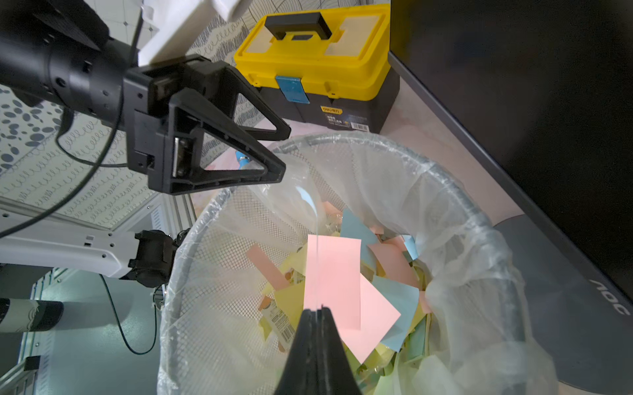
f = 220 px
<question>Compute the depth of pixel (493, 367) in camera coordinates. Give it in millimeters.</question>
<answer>103 millimeters</answer>
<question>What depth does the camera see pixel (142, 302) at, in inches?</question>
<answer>21.0 inches</answer>
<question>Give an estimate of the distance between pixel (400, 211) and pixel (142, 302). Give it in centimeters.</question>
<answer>63.5 centimeters</answer>
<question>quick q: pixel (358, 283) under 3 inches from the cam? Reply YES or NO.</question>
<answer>NO</answer>
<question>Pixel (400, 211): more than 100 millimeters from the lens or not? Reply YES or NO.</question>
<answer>YES</answer>
